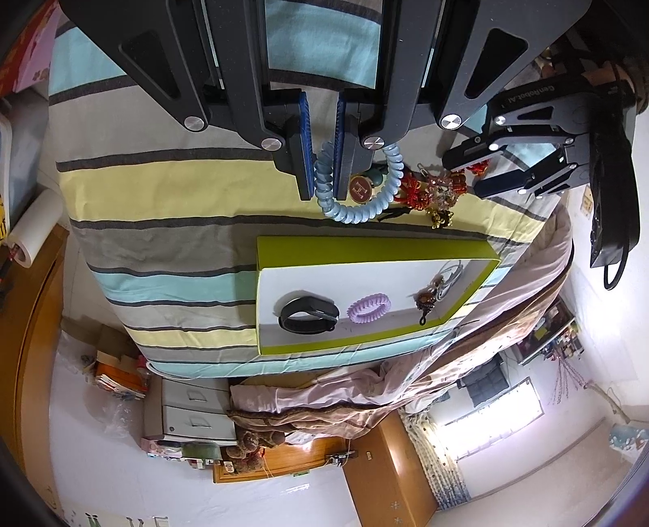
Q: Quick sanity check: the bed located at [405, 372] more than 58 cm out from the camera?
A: yes
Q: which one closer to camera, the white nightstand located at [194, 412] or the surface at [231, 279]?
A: the surface at [231, 279]
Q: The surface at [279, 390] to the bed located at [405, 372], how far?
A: 55.6 cm
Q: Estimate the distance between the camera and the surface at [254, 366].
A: 35.5 cm
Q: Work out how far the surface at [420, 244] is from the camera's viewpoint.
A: 22.4 cm
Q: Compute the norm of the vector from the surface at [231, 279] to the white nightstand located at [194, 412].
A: 111.4 cm
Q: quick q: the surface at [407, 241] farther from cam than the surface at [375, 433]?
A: no
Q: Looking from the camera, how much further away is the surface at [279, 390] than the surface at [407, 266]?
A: 70.0 cm
